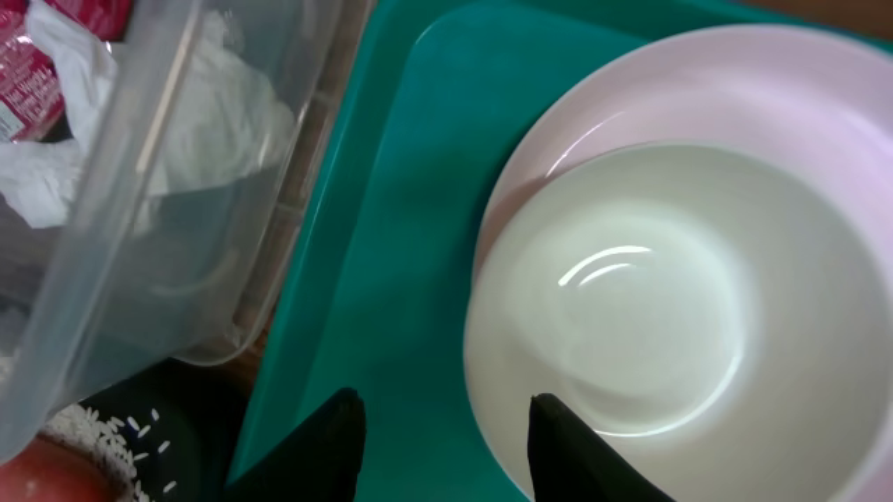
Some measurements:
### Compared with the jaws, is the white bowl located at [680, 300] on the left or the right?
right

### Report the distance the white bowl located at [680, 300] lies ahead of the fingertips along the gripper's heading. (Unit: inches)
3.0 in

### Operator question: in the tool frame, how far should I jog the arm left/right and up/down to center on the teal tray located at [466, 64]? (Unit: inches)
right by 0.3 in, up by 2.4 in

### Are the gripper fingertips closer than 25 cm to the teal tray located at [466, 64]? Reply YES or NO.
YES

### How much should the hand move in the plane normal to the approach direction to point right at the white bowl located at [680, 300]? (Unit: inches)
right by 3.6 in, down by 0.8 in

